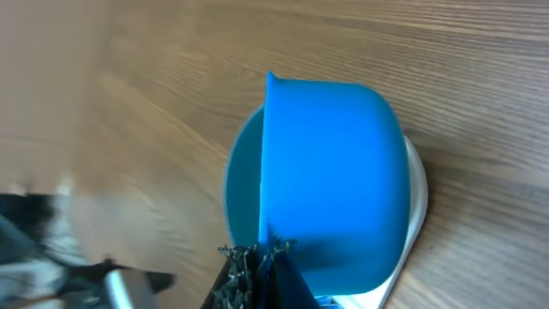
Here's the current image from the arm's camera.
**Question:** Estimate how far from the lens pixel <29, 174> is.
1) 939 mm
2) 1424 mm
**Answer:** 1

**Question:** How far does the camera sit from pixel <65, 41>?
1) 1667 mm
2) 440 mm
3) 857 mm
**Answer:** 3

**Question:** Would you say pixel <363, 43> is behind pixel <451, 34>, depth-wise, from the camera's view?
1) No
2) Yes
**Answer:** 2

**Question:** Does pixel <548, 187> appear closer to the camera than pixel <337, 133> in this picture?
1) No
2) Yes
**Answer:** 1

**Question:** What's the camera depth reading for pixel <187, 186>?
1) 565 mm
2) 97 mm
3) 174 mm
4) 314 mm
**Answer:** 1

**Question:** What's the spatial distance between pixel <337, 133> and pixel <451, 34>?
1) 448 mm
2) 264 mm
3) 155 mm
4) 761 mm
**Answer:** 2

